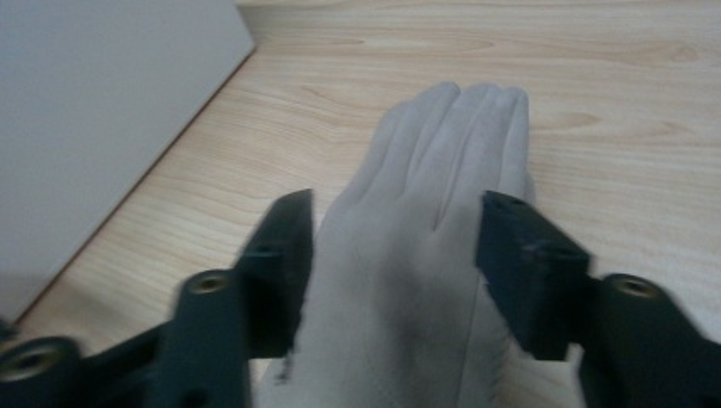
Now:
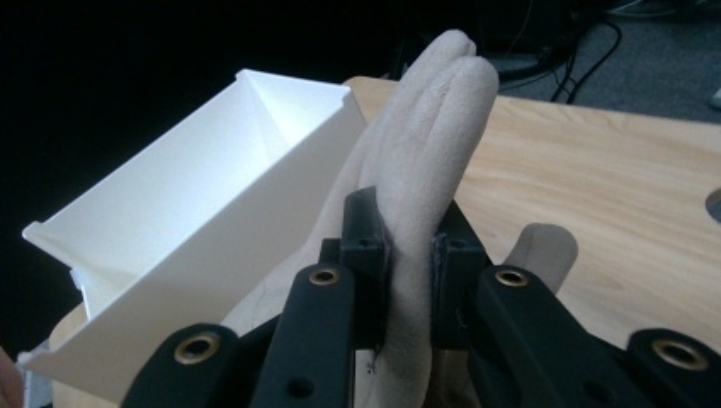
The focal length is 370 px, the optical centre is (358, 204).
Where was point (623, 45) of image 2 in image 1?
out of view
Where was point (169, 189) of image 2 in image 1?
out of view
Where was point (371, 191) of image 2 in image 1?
moved
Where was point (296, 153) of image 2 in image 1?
out of view
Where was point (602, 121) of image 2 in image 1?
out of view
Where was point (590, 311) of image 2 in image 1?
[471, 69]
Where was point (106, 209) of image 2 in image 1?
out of view
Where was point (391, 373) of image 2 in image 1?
moved
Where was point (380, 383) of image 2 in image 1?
moved
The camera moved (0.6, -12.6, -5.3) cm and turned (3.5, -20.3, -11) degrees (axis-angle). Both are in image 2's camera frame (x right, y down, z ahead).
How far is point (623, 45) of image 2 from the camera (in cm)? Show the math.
Same point in image 1: out of view, so can't triangulate
Estimated depth ≈ 143.3 cm
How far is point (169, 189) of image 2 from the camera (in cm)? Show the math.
Same point in image 1: out of view, so can't triangulate
Estimated depth ≈ 42.7 cm
